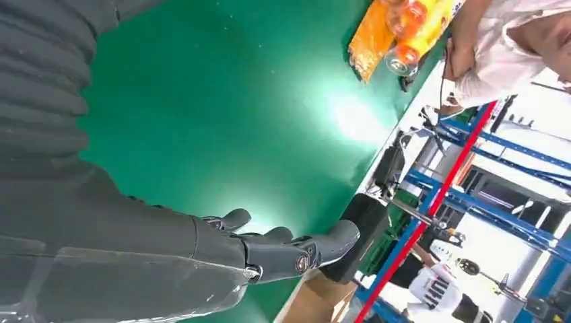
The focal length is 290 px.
How much distance separates the camera from the surface at x=463, y=60? (Unit: cm) Reply in plain English. -> It's about 76.6 cm away.
How far is the surface at x=454, y=75 from me, looking through this camera? (Unit: cm) Reply in plain English. -> It's roughly 79.9 cm from the lens.
What is the distance between the camera and the surface at x=469, y=62? (Unit: cm) Reply in plain English. -> 76.3 cm or so.
Length of the straight line joining the surface at x=469, y=70 and the surface at x=463, y=60? (Unit: cm) Reply in plain English. -> Best guess: 3.4 cm.
How far does the surface at x=469, y=70 lie from the point of view of this shot? (Unit: cm) Reply in plain English. -> The surface at x=469, y=70 sits about 77.5 cm away.
